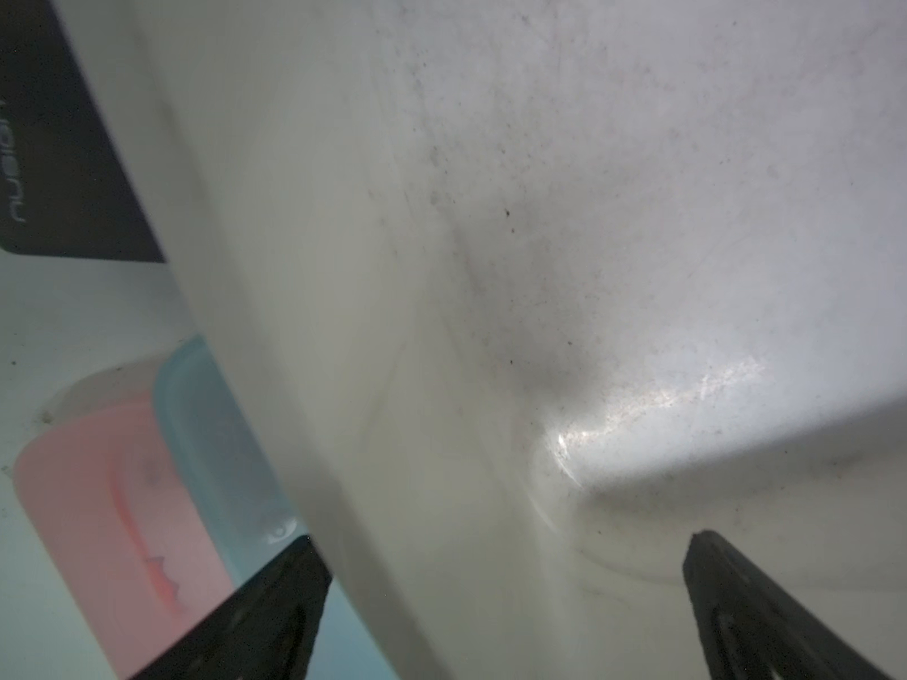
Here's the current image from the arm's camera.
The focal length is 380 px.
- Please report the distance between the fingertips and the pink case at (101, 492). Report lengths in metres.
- Around 0.149 m, I'd say.
